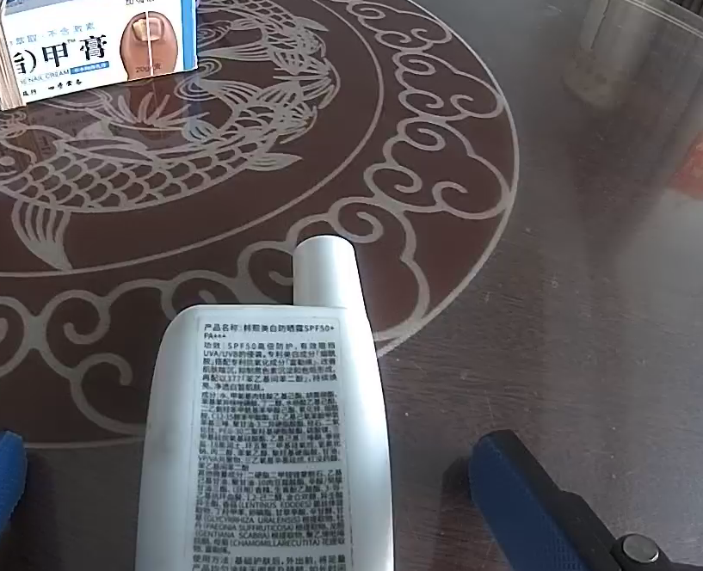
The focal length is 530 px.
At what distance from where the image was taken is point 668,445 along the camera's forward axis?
5.27 inches

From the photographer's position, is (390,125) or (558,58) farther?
(558,58)

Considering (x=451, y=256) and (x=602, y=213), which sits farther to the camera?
(x=602, y=213)

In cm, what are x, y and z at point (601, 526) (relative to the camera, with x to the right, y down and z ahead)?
(4.5, 4.0, 7.7)

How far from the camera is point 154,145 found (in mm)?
169

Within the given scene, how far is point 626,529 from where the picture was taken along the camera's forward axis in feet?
0.386

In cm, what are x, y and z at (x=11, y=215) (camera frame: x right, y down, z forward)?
(-10.7, -2.3, 14.2)

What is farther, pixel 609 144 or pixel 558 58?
pixel 558 58

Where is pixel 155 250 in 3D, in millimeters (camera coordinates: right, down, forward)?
(-56, -10, 144)

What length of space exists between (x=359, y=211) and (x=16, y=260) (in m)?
0.106

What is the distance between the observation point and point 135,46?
0.578 feet

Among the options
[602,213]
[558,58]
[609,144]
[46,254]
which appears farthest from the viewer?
[558,58]

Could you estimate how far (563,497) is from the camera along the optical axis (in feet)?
0.285

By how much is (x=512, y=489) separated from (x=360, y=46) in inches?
7.90

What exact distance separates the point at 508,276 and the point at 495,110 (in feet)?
0.296

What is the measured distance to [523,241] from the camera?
0.557ft

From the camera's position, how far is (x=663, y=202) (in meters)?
0.201

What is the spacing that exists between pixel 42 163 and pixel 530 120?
7.71 inches

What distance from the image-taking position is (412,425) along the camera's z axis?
0.126m

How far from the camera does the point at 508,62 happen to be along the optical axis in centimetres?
24.5

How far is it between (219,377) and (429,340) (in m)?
0.061

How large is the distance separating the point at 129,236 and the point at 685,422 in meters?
0.181

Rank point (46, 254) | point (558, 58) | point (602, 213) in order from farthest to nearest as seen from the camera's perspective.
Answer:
1. point (558, 58)
2. point (602, 213)
3. point (46, 254)
